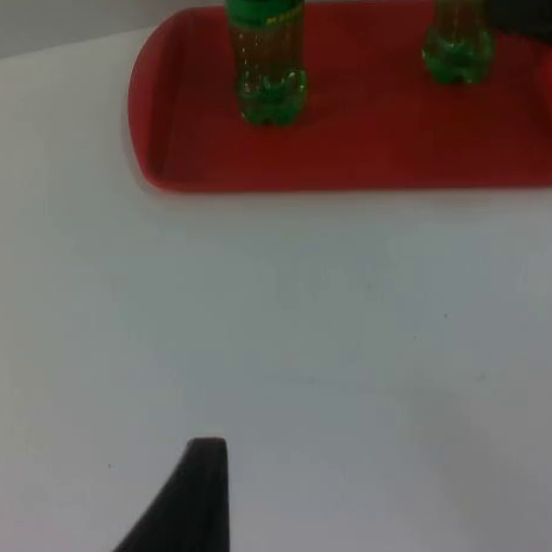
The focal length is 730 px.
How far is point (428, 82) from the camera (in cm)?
63.5
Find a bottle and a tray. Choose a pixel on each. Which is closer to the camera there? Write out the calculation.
Bottle: at (264, 17), depth ≈ 53.3 cm
Tray: at (378, 125), depth ≈ 60.5 cm
Compare the depths: 53.3 < 60.5
Closer: bottle
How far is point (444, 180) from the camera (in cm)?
55.6
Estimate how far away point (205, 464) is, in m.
0.104
